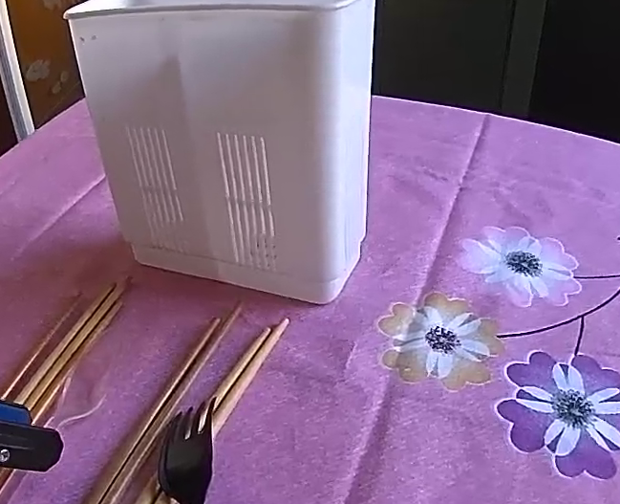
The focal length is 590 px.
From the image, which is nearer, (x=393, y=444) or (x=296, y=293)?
(x=393, y=444)

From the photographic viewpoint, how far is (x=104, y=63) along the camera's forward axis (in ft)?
0.86

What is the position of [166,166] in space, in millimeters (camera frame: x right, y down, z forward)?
(-71, -44, 288)

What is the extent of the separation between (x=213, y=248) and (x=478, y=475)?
0.578 feet

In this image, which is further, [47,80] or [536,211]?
[47,80]

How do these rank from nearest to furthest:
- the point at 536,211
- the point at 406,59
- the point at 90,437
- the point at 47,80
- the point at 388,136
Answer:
1. the point at 90,437
2. the point at 536,211
3. the point at 388,136
4. the point at 47,80
5. the point at 406,59

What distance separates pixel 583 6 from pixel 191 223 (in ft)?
4.03

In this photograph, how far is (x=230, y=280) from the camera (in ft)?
1.06

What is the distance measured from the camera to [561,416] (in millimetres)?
242

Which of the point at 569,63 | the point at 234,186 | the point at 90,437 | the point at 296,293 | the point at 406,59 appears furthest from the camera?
the point at 406,59

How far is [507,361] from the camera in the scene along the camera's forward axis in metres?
0.27

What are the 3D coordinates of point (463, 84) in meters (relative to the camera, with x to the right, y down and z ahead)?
(0.487, -0.568, 1.854)

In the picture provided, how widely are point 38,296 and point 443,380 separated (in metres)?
0.24

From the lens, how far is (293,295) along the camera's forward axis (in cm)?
31.1

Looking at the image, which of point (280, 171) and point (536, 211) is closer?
point (280, 171)

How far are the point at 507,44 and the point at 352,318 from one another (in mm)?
1729

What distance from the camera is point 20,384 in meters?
0.28

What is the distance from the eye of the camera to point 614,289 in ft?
1.02

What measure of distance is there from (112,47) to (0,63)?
1196 mm

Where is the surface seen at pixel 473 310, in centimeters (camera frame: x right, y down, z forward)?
(8.6, 3.0, 30.1)

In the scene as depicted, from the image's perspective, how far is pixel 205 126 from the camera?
0.26 metres

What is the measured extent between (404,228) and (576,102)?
111.9 cm

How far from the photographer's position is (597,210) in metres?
0.38
